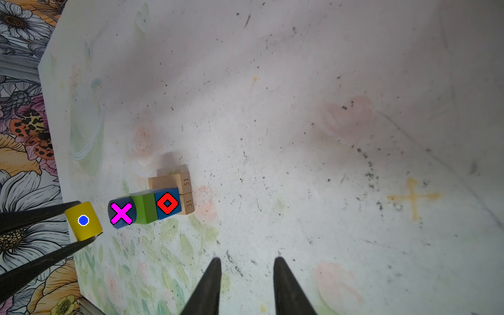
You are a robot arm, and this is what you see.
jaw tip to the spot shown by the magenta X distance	16 centimeters
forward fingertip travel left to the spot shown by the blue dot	6 centimeters
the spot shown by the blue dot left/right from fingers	left 15 centimeters
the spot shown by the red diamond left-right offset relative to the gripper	left 9 centimeters
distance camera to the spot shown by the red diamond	21 centimeters
